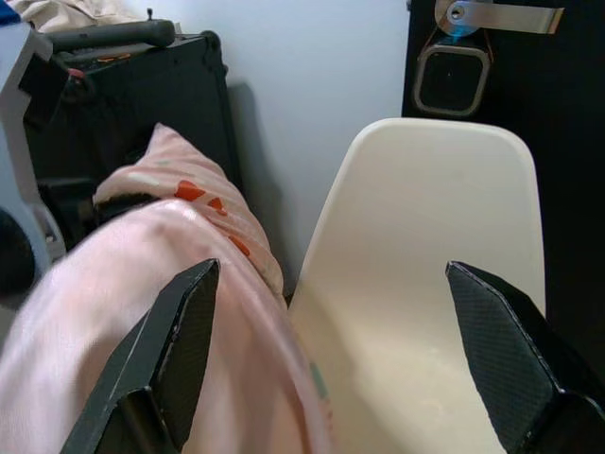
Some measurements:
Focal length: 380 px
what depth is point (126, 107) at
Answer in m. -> Around 0.527 meters.
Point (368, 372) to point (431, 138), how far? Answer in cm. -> About 32.8 centimeters.
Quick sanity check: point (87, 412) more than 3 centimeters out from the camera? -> Yes
